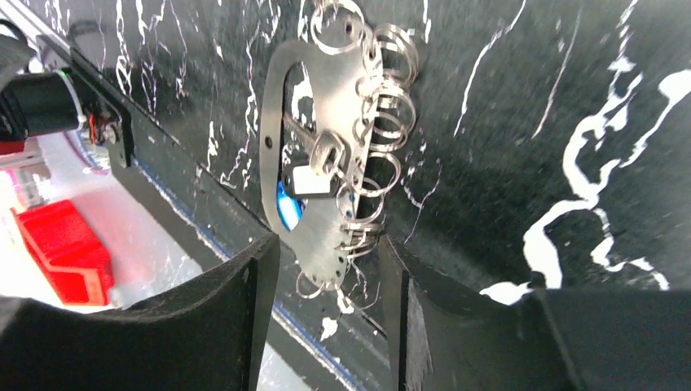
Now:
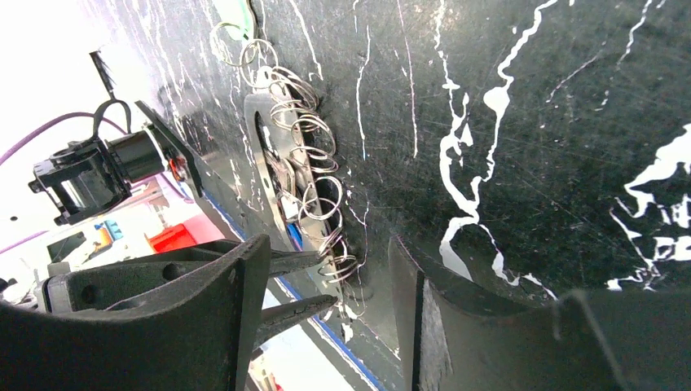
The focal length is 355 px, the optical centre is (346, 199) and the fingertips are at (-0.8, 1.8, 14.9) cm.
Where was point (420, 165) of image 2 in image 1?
[537, 146]
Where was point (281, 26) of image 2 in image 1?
out of view
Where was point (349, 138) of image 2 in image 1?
[441, 109]
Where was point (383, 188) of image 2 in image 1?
[469, 168]
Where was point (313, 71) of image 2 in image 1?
[416, 28]
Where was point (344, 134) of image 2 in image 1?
[433, 105]
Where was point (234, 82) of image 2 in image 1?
[264, 29]
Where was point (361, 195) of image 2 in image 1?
[430, 174]
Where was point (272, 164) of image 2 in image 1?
[293, 132]
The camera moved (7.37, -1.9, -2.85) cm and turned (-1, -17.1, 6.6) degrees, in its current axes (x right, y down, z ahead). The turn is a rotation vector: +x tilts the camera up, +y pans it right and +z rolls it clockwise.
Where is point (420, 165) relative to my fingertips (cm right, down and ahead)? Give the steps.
In image 1: (537, 146)
Lens distortion: small
Corrected for the turn = (537, 146) rotated by (1, 17.1, -6.6) degrees = (696, 91)
Shift in x = 696 - 420 = 276 px
Pixels from centre = 696 - 346 = 350 px
Depth = (focal length * move right - pixels from centre * move ahead) / shift = (355 * 7.37 - 350 * (-2.85)) / 276 = (2616.35 - (-997.5)) / 276 = 3613.85 / 276 = 13.1 cm
Right of the camera = (x - centre x) * depth / focal length = (420 - 346) * 13.1 / 355 = 2.7 cm
Down from the camera = (y - centre y) * depth / focal length = (165 - 199) * 13.1 / 355 = -1.3 cm
Offset = (right, down, depth) - fingertips = (2.7, -1.3, 13.1) - (-0.8, 1.8, 14.9) = (3.5, -3.1, -1.8) cm
If I closed now, would that point be between the fingertips? no
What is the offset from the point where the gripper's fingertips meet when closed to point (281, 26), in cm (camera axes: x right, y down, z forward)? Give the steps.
In image 1: out of view, so can't triangulate
Estimated depth: about 15.7 cm
Right of the camera = (x - centre x) * depth / focal length = (281 - 346) * 15.7 / 355 = -2.9 cm
Down from the camera = (y - centre y) * depth / focal length = (26 - 199) * 15.7 / 355 = -7.7 cm
Offset = (right, down, depth) - fingertips = (-2.9, -7.7, 15.7) - (-0.8, 1.8, 14.9) = (-2.1, -9.5, 0.8) cm
If I closed now, would that point be between the fingertips? no
